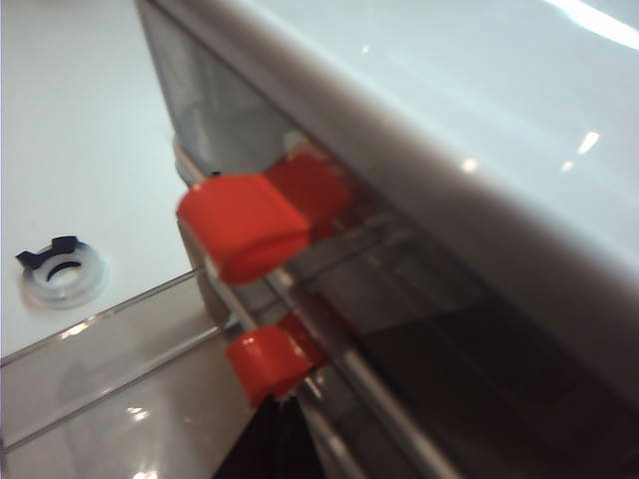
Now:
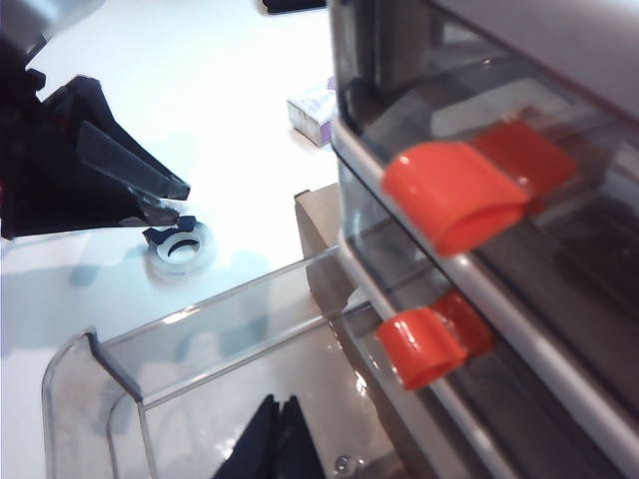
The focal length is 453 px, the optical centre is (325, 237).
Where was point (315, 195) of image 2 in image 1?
hidden
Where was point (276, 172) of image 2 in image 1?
[167, 186]
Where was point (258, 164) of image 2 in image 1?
[147, 178]
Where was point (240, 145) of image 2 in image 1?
[127, 158]
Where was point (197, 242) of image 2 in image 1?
[79, 264]
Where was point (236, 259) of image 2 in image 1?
[124, 279]
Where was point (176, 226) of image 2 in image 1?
[54, 247]
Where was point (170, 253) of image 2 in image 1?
[49, 278]
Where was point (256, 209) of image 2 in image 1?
[145, 225]
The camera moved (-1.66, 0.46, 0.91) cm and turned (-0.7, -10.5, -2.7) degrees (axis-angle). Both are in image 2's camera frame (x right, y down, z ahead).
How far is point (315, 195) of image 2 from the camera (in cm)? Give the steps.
Match in image 1: hidden, so can't triangulate
Depth ≈ 25.1 cm
